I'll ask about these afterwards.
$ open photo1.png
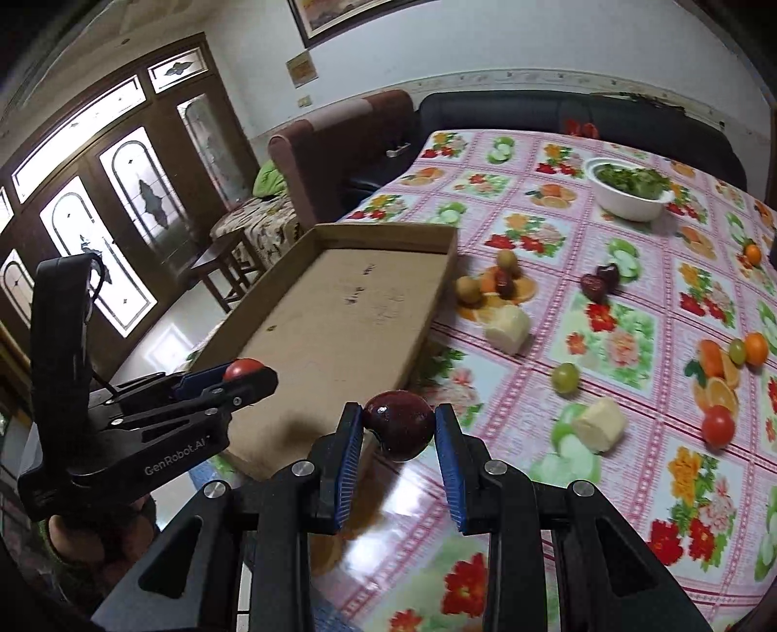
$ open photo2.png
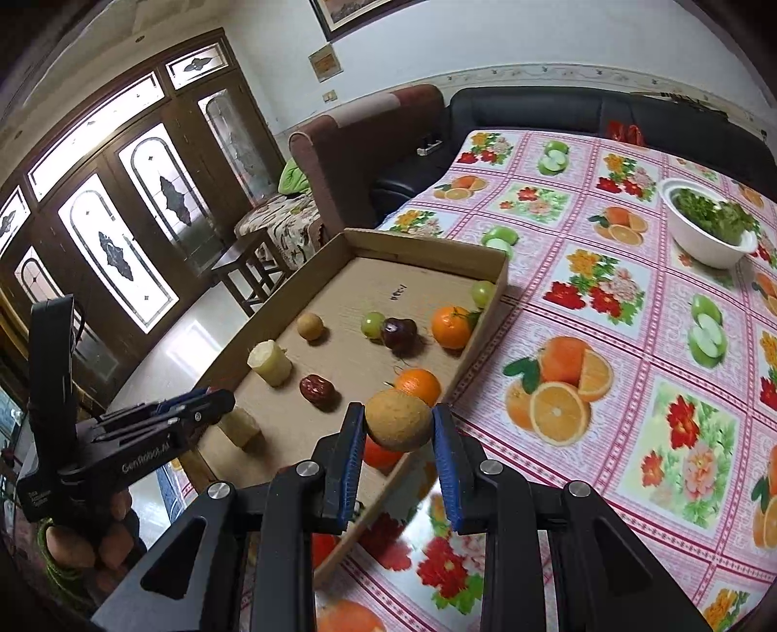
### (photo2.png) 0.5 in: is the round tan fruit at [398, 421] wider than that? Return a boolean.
True

